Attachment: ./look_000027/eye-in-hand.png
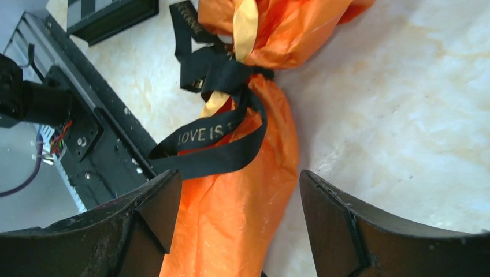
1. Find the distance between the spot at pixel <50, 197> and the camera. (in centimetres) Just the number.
41.0
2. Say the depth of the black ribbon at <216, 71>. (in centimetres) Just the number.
20.6
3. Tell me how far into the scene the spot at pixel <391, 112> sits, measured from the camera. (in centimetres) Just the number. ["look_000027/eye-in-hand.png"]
21.2
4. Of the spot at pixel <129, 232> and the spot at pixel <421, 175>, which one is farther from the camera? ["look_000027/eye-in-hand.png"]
spot at pixel <421, 175>
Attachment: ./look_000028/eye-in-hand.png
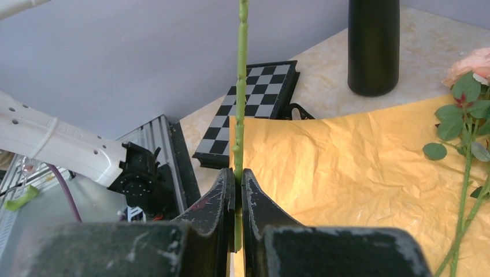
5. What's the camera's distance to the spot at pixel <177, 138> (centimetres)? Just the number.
67.7
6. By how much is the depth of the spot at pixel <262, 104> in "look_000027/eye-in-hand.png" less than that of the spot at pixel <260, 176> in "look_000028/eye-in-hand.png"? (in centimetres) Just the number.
24.1
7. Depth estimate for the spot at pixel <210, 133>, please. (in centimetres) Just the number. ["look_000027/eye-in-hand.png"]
19.4
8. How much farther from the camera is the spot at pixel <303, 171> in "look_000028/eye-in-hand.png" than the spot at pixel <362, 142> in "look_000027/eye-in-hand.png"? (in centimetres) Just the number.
21.6
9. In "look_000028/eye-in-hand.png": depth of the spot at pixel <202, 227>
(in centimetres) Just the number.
6.8
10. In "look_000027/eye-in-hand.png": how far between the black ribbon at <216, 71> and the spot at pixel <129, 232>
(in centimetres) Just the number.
15.2
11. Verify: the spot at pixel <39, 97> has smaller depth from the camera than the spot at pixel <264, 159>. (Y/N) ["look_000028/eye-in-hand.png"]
N
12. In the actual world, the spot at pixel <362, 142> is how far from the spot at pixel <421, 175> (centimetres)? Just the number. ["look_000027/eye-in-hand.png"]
5.1
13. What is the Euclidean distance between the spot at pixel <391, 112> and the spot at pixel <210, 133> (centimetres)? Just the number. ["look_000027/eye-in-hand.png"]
15.3
